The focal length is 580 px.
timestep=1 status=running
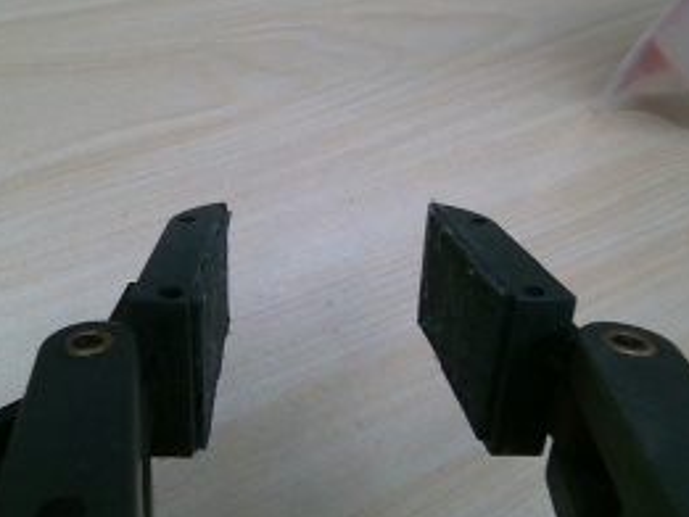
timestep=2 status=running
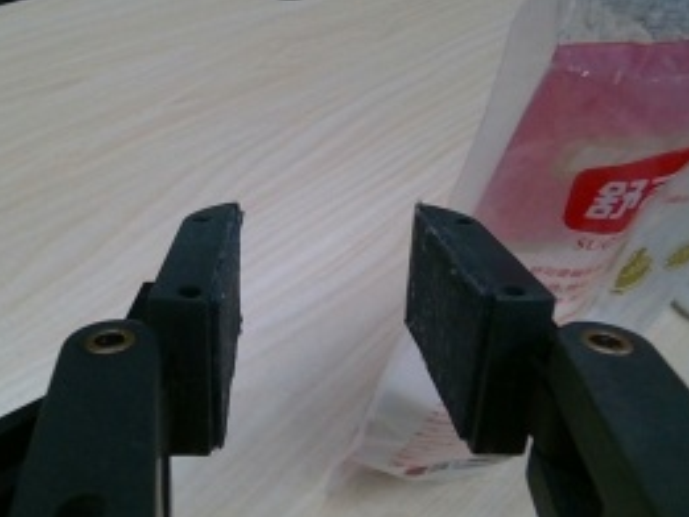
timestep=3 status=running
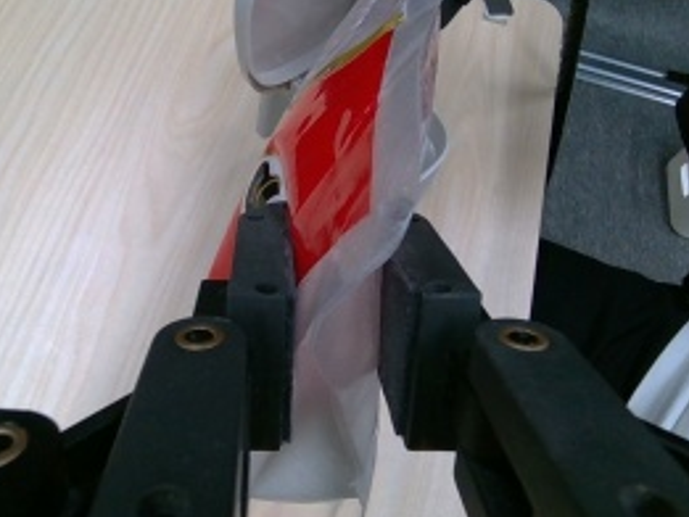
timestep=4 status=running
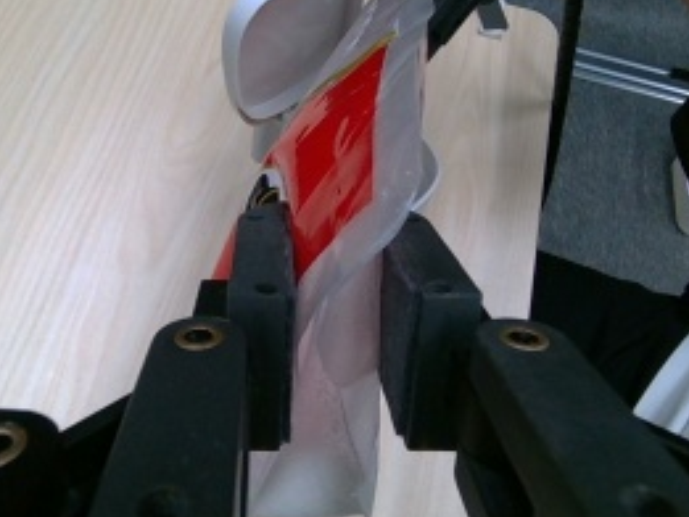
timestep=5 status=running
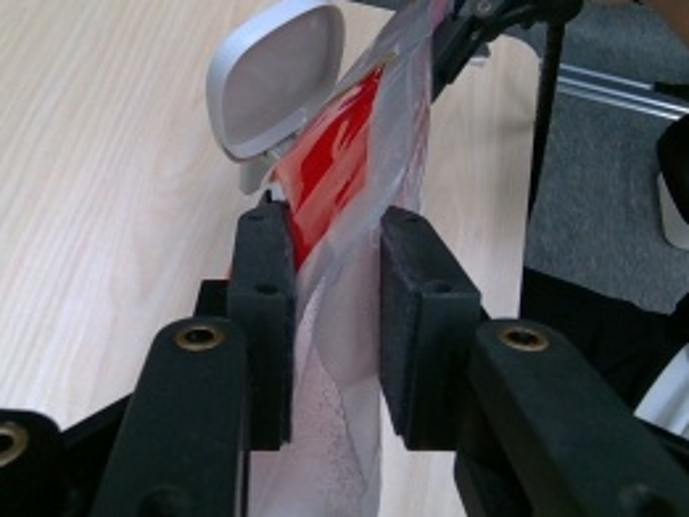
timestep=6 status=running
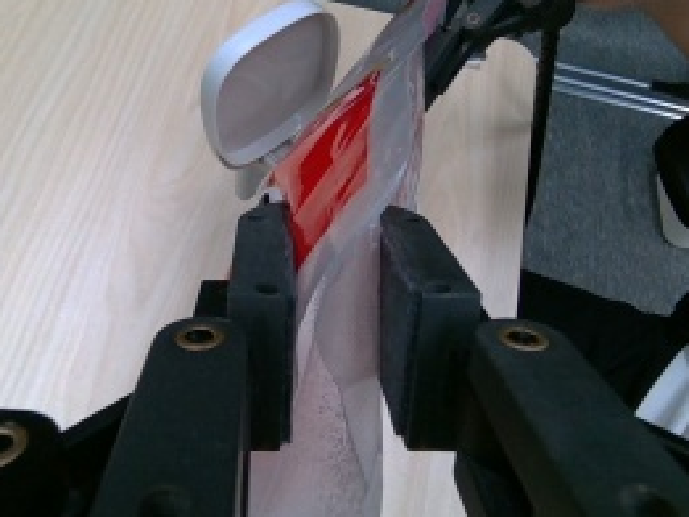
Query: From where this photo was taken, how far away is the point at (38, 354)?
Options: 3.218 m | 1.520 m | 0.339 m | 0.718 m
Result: 0.339 m
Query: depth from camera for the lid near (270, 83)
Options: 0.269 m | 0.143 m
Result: 0.269 m
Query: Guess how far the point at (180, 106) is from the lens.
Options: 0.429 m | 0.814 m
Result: 0.429 m
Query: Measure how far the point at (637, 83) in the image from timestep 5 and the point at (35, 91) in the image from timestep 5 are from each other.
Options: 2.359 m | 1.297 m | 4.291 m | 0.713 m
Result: 1.297 m
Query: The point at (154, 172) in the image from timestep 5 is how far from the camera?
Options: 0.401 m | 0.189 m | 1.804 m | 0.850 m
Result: 0.401 m
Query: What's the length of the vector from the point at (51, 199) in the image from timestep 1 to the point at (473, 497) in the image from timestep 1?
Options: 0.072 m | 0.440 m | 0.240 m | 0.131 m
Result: 0.131 m
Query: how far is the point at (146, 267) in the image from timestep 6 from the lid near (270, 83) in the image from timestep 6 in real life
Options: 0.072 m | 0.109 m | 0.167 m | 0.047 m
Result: 0.167 m
